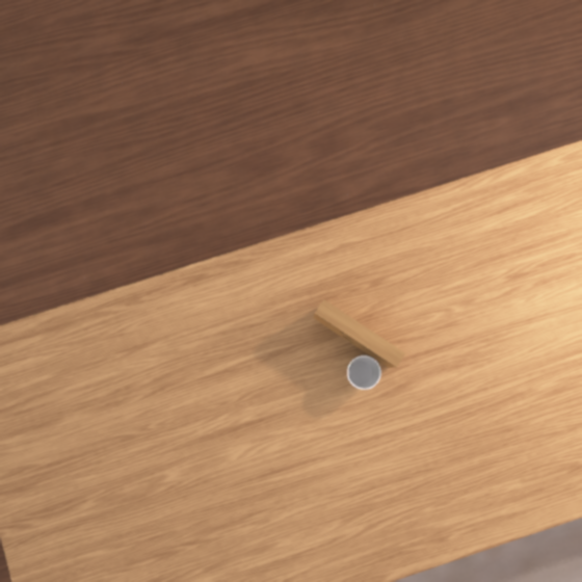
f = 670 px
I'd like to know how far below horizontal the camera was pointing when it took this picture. 83 deg
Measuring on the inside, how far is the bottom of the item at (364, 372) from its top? 5.2 cm
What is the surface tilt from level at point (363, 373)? 0 deg
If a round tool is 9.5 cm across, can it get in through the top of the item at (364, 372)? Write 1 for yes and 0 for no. 0
